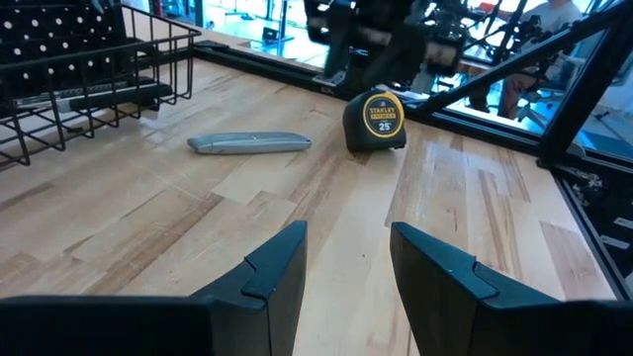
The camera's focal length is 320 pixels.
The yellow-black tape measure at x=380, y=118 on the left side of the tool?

no

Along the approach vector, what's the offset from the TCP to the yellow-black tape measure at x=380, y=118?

33.8 centimeters

